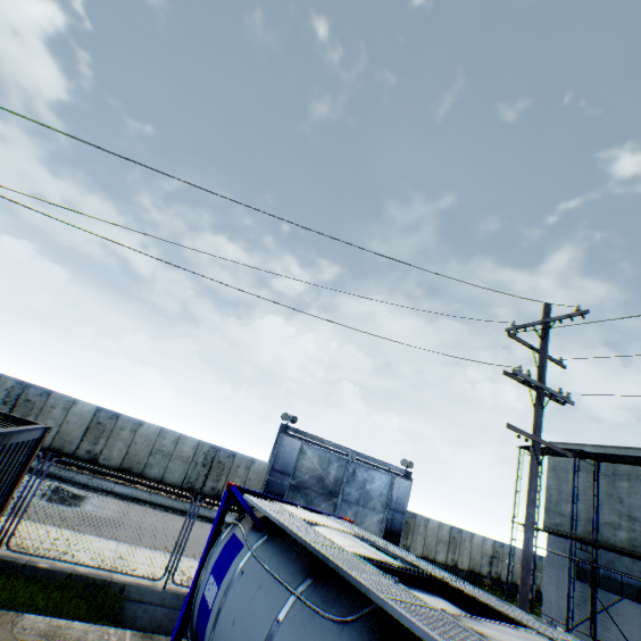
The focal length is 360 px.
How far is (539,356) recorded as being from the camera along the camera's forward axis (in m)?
10.0

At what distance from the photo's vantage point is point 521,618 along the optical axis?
12.7 feet

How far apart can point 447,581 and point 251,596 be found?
2.50 meters

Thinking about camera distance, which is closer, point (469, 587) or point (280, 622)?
point (280, 622)

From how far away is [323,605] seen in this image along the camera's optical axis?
3643mm

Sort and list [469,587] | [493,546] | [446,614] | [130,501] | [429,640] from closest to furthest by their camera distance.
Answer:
[429,640] < [446,614] < [469,587] < [130,501] < [493,546]

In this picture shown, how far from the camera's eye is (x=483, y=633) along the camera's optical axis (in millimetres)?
2834

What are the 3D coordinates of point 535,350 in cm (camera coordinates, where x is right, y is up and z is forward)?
(589, -88, 1016)

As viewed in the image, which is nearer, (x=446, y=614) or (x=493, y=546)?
(x=446, y=614)

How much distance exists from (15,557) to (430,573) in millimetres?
9077

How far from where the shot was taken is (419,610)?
2.83 m

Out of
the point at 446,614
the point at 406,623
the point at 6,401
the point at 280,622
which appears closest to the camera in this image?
the point at 406,623

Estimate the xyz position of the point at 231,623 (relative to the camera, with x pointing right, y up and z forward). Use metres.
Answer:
(-1.16, -3.91, 4.56)

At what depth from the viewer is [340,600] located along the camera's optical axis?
359cm

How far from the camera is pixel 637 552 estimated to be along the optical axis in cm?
1768

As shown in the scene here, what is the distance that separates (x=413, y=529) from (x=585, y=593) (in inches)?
446

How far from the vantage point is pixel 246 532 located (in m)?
5.99

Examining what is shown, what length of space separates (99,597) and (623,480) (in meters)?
23.9

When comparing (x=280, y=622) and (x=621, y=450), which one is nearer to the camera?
(x=280, y=622)

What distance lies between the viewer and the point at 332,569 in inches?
164

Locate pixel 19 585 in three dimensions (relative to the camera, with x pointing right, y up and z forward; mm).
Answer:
(-6034, -5347, 6998)

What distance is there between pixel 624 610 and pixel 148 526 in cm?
2205

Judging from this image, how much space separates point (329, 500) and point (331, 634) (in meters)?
23.9
